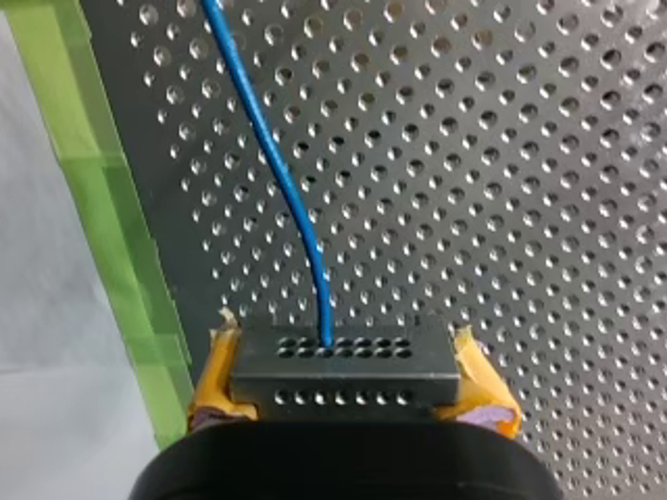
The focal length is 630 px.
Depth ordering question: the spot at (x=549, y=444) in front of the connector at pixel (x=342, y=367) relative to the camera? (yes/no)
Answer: No
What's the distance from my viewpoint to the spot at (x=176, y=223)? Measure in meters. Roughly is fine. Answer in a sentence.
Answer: The spot at (x=176, y=223) appears at a camera distance of 0.38 meters.
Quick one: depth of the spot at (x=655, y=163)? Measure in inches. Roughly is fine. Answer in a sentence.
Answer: The distance between the lens and the spot at (x=655, y=163) is 13 inches.
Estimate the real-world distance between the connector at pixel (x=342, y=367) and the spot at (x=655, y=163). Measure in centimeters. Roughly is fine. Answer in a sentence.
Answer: The real-world distance between the connector at pixel (x=342, y=367) and the spot at (x=655, y=163) is approximately 29 centimeters.
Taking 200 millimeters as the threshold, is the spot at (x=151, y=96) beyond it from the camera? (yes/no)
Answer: Yes
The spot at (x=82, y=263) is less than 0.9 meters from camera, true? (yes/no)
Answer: Yes
